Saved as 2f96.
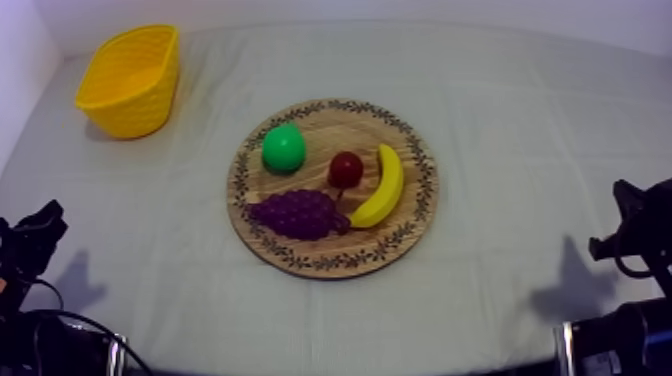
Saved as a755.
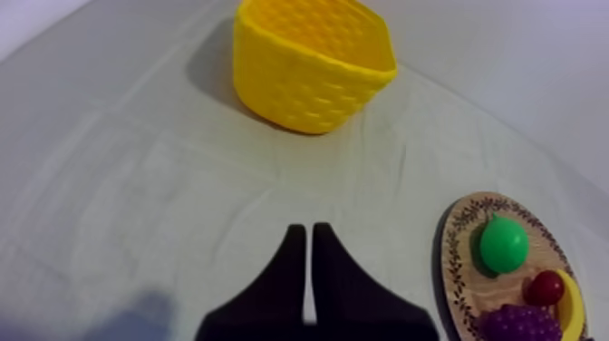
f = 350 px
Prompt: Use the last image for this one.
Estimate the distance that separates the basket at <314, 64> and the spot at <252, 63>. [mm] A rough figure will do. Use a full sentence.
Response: The basket at <314, 64> and the spot at <252, 63> sit about 70 millimeters from each other.

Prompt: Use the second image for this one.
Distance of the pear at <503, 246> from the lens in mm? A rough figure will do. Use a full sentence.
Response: The z-distance from the camera to the pear at <503, 246> is 370 millimeters.

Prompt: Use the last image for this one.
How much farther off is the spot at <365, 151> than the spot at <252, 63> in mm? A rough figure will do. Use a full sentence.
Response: The difference in camera distance, the spot at <365, 151> minus the spot at <252, 63>, is 104 millimeters.

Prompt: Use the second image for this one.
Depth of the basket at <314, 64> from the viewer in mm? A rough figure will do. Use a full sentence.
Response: From the look of it, the basket at <314, 64> is 336 millimeters from the camera.

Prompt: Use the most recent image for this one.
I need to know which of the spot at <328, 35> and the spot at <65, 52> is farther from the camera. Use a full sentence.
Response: Of the spot at <328, 35> and the spot at <65, 52>, the one farther from the camera is the spot at <328, 35>.

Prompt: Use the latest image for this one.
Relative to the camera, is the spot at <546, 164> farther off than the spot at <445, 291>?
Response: Yep.

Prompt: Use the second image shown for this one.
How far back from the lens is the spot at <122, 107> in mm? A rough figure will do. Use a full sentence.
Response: The camera is separated from the spot at <122, 107> by 363 millimeters.

